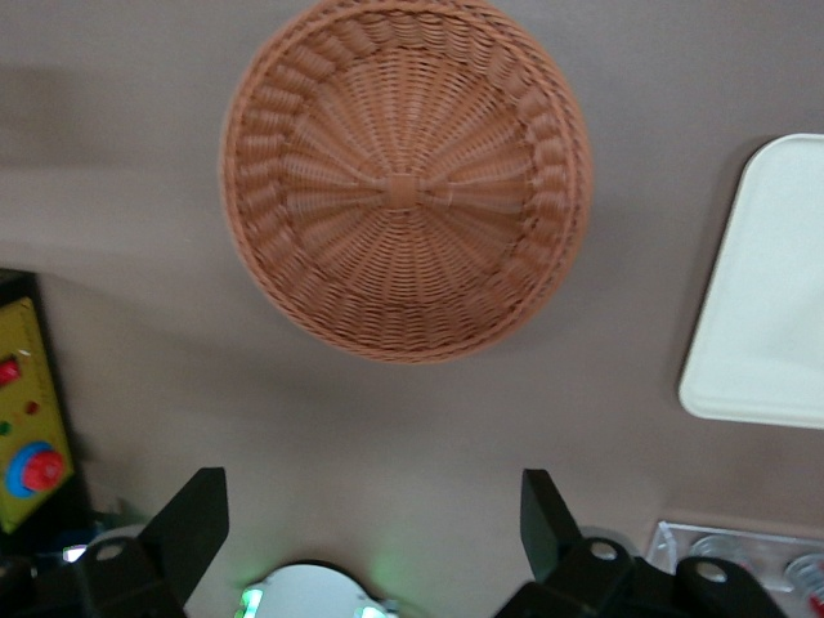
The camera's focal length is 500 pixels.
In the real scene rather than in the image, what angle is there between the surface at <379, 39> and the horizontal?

59°.

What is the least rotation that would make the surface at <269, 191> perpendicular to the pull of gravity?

56°.

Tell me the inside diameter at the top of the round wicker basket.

0.274 m.

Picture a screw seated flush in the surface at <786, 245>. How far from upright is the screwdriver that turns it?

0°.

